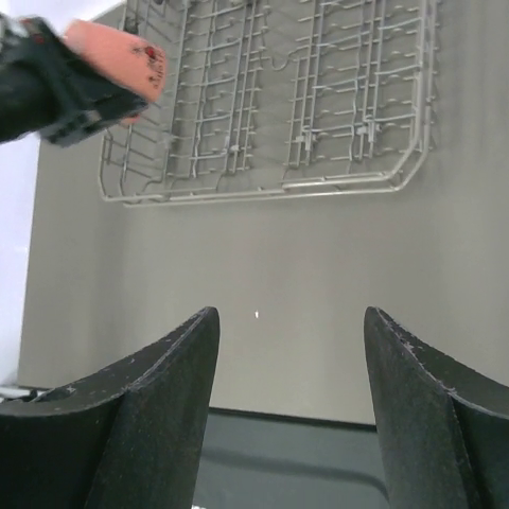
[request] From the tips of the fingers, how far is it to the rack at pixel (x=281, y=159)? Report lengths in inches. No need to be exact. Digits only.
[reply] 16
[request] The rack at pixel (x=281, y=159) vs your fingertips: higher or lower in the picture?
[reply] higher
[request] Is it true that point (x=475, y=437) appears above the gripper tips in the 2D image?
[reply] no
